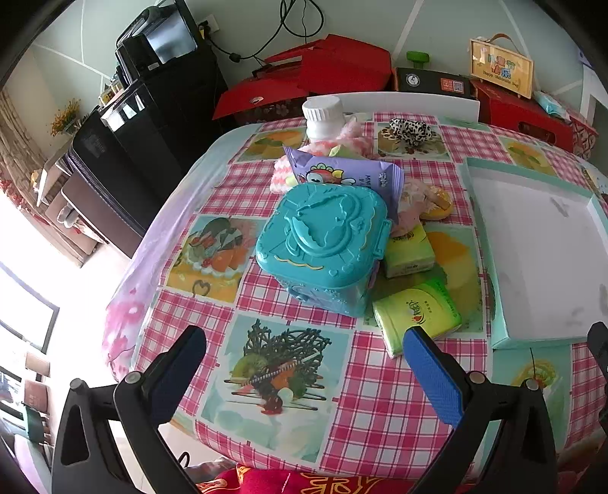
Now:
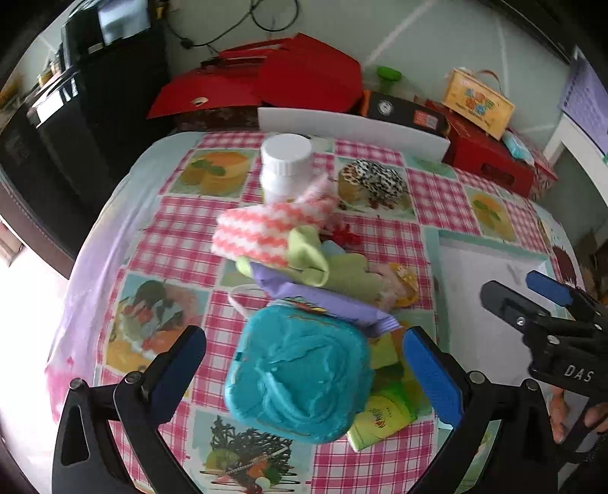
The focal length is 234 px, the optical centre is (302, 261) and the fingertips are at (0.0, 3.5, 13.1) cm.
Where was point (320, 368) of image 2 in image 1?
[335, 210]
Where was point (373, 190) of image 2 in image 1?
[406, 138]
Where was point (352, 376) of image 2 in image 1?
[366, 218]
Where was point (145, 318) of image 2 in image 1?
[209, 244]
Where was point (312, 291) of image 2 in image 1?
[331, 159]
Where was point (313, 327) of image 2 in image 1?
[334, 187]
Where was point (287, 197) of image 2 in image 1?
[326, 138]
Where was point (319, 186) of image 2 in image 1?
[350, 126]
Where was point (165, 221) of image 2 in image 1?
[233, 180]
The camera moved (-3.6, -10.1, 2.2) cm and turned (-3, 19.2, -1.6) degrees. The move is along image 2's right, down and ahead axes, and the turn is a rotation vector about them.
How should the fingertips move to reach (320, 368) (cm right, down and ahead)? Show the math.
Same point in image 1: (335, 210)
Lens distortion: small
Without the rotation = (335, 210) rotated by (3, -19.2, 1.6) degrees = (257, 196)
Shift in y = 196 - 368 = -172 px
Pixels from centre = 196 - 261 = -65 px
Depth = (focal length × move down - pixels from centre × move ahead) / shift = (234 × (-10.1) - (-65) × 2.2) / (-172) = (-2363.4 - (-143)) / (-172) = -2220.4 / (-172) = 12.9 cm
Right of the camera ≈ 1.0 cm
Down from the camera ≈ 6.4 cm
Offset = (right, down, depth) - fingertips = (1.0, 6.4, 12.9) - (0.0, 3.5, 13.1) = (1.0, 2.9, -0.2) cm
Would closing now pinch that exact spot? no
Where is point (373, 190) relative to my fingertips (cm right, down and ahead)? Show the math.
Same point in image 1: (406, 138)
Lens distortion: too large to triangulate
Depth ≈ 28.8 cm
Right of the camera ≈ 9.3 cm
Down from the camera ≈ -9.3 cm
Offset = (right, down, depth) - fingertips = (9.3, -9.3, 28.8) - (0.0, 3.5, 13.1) = (9.3, -12.8, 15.7) cm
Would closing now pinch that exact spot? no
